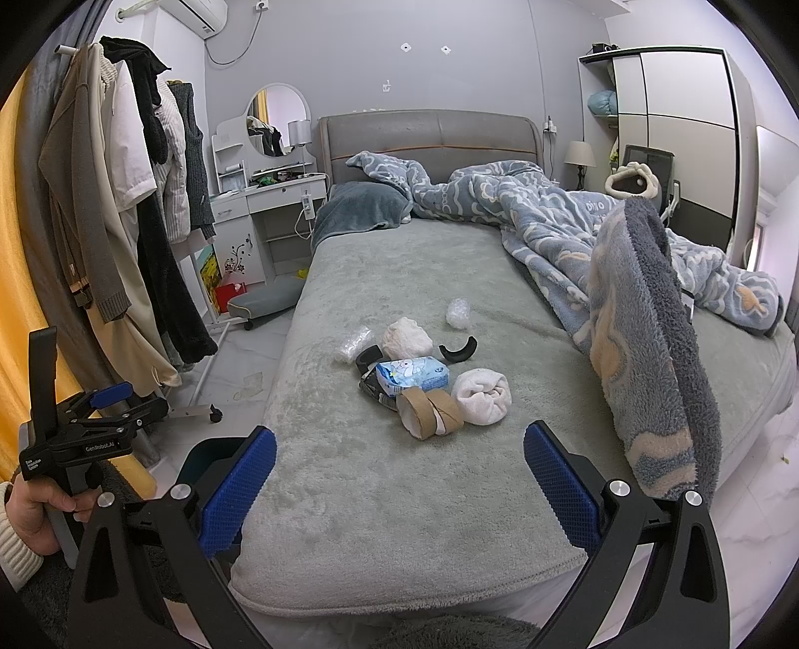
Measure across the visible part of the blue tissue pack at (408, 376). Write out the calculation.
Actual size ≈ 7.9 cm
Opposite edges: (378, 381), (448, 371)
Apparent size = √((448 − 378)² + (381 − 371)²) = 71 px
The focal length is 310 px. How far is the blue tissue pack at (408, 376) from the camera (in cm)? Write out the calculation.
Distance = focal length × actual size / apparent size = 310 × 7.9 / 71 = 34.5 cm
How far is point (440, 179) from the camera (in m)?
1.719
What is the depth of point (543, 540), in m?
0.188
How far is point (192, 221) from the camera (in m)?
0.980
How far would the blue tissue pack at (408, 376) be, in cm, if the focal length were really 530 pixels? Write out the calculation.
Distance = focal length × actual size / apparent size = 530 × 7.9 / 71 = 59.0 cm
